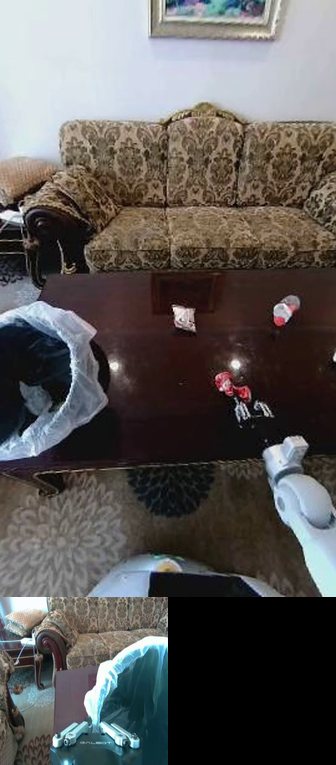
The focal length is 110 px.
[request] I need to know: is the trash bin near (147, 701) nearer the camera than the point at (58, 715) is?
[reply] Yes
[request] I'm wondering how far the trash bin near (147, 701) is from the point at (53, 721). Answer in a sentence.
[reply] The real-world distance between the point at (53, 721) and the trash bin near (147, 701) is approximately 1.13 m.
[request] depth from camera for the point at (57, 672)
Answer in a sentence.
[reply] The image puts the point at (57, 672) at a depth of 0.94 m.
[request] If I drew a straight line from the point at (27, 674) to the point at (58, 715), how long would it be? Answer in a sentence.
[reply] Measured point to point, the point at (27, 674) and the point at (58, 715) are 1.43 m apart.
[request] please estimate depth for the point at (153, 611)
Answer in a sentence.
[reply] Along the camera's viewing axis, the point at (153, 611) is 1.82 m out.
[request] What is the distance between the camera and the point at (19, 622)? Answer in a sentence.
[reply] The camera sees the point at (19, 622) at a depth of 1.46 m.
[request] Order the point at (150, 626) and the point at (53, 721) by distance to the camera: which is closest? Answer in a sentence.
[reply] Measured from the camera, the closer of the point at (150, 626) and the point at (53, 721) is the point at (53, 721).
